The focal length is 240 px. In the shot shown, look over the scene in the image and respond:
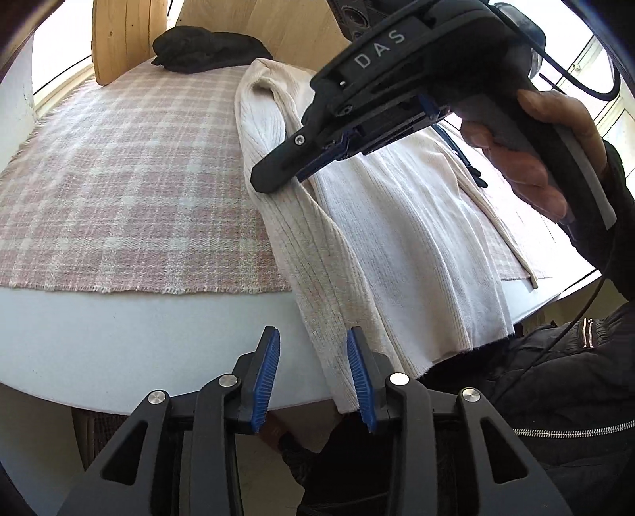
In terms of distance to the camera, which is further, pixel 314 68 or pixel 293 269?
pixel 314 68

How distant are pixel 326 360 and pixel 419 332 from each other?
94 mm

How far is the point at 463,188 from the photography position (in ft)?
1.407

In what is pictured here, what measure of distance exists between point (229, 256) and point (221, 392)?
0.103m

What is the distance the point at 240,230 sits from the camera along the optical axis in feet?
0.547

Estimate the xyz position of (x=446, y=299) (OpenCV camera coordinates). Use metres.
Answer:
(0.114, 0.027, 0.189)

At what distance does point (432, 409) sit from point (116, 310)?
163mm

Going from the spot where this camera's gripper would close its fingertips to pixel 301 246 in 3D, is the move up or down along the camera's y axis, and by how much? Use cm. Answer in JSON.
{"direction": "up", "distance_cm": 4.8}

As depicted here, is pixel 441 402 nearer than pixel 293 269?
Yes

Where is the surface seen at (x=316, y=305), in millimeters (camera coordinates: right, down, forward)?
(1, 22, 140)

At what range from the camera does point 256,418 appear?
0.063 meters

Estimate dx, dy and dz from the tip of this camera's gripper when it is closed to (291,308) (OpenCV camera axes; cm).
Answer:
(-1.5, -0.9, 2.5)

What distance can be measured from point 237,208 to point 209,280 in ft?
0.205

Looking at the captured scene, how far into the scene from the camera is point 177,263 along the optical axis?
0.137m

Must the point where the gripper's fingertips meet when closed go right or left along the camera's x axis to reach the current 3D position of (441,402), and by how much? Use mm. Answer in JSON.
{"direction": "right", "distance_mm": 42}

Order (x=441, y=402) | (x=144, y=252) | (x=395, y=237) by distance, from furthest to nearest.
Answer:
(x=395, y=237), (x=144, y=252), (x=441, y=402)

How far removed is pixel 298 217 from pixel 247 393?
10.5 cm

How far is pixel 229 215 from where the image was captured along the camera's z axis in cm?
16.9

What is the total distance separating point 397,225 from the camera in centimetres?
21.7

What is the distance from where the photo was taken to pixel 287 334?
0.146m

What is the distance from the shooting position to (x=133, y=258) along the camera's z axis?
0.125 metres

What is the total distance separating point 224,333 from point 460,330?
187 mm

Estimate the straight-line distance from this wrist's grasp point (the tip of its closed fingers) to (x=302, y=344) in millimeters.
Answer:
22

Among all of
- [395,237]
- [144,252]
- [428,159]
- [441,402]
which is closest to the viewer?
[441,402]

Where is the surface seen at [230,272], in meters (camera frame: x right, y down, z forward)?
(-0.054, 0.003, 0.150)

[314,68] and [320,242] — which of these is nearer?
[320,242]

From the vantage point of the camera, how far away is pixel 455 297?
19.1 cm
